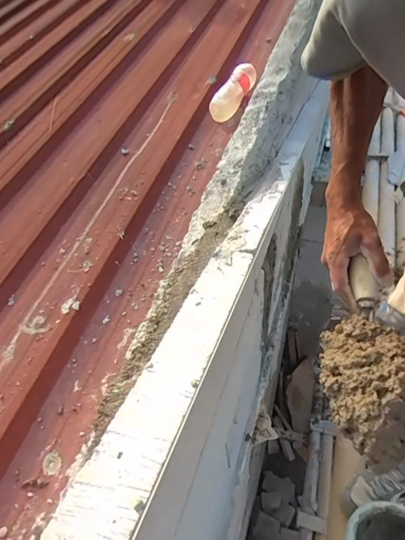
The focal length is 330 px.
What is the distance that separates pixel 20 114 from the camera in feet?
4.730

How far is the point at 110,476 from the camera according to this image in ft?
1.098

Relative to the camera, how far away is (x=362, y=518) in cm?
76.2

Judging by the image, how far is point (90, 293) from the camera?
2.536 ft

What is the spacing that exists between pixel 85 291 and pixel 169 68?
4.317 ft

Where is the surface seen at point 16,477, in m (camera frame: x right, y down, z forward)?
(-0.333, 0.371, 0.591)

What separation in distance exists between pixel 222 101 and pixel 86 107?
0.672 m

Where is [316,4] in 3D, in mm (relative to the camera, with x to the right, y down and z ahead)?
(585, -1357, 1688)

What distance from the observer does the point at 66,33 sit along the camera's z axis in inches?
81.31

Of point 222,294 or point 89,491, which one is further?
point 222,294

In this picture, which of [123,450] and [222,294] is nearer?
[123,450]

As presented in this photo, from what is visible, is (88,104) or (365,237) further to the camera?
(88,104)

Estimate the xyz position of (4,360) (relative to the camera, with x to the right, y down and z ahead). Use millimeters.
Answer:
(-436, 200, 728)

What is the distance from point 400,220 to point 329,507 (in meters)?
1.731

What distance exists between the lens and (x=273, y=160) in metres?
1.095

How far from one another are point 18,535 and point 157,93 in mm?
1523

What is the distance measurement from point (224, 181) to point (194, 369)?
1.917 feet

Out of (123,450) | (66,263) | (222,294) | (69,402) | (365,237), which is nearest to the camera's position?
(123,450)

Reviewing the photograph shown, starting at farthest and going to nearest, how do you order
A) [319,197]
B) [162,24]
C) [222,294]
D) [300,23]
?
[319,197] → [162,24] → [300,23] → [222,294]

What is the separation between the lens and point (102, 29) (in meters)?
1.953

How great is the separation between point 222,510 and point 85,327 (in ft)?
2.282

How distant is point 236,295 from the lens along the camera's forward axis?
0.548 m

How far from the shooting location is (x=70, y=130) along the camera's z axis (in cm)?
137.0
